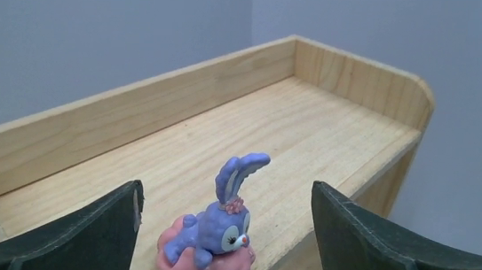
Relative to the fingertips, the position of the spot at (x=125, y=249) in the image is lower.
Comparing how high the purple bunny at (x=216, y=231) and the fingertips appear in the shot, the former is lower.
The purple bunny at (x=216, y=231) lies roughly 48 mm from the fingertips.
